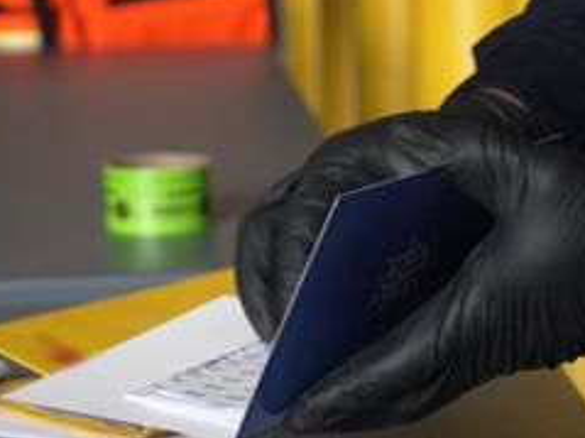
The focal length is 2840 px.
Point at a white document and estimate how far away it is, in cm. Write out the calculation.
Location: (150, 368)
Opposite edges: (13, 400), (255, 334)
Size in the image = sqrt((255 - 13)^2 + (400 - 334)^2) = 251 px
Real size: about 12.0 cm
Distance from the camera = focal length * real size / size in the image = 2840 * 12.0 / 251 = 135.8 cm
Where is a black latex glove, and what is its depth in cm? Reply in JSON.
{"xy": [520, 282], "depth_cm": 119.8}
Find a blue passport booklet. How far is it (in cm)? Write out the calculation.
Location: (336, 302)
Opposite edges: (184, 414), (463, 194)
Size in the image = sqrt((463 - 184)^2 + (414 - 194)^2) = 355 px
Real size: about 14.8 cm
Distance from the camera = focal length * real size / size in the image = 2840 * 14.8 / 355 = 118.4 cm
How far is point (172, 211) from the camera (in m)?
1.663
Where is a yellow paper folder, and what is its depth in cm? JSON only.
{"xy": [96, 324], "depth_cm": 144.3}
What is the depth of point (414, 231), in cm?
119.2
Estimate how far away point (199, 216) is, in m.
1.687
